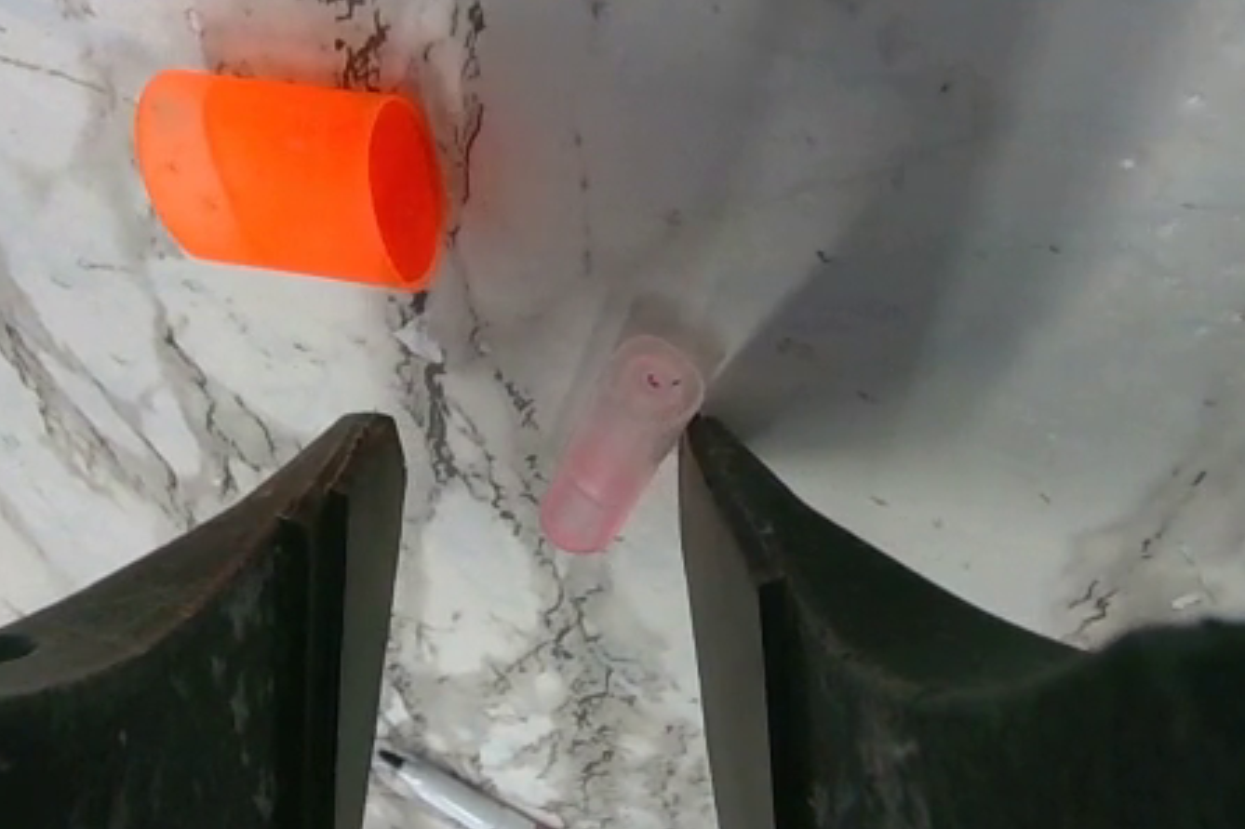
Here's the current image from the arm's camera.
I'd like the distance from the camera to the orange cap. (Unit: centimeters) Round it. -> Approx. 12 centimeters
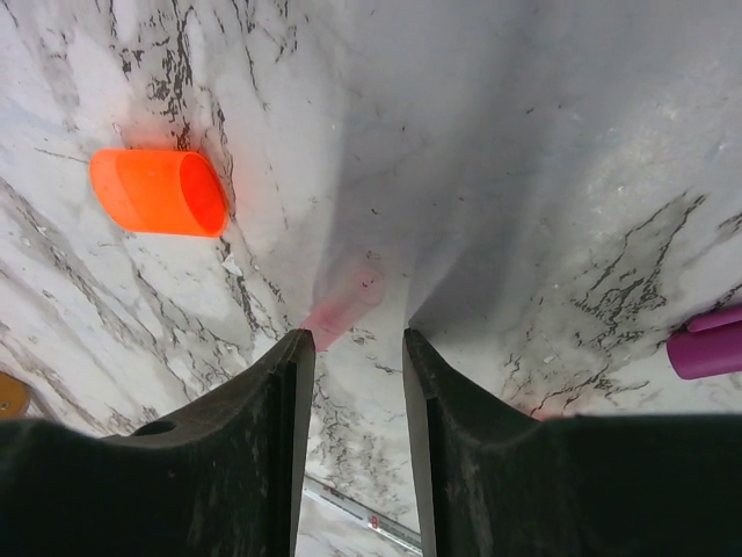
I'd like the distance from the camera to the magenta cap at 707,351. (Unit: centimeters) Round it. -> Approx. 10 centimeters
